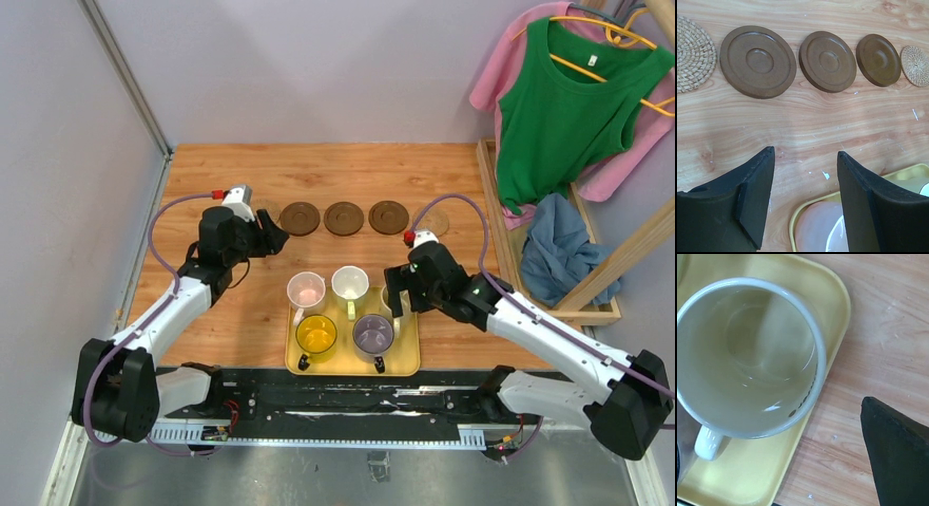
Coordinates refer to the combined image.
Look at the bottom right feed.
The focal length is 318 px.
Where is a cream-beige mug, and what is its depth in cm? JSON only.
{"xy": [741, 357], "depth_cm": 25.0}
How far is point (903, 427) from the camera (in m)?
0.104
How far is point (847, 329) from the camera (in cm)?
24.1
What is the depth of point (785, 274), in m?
0.235
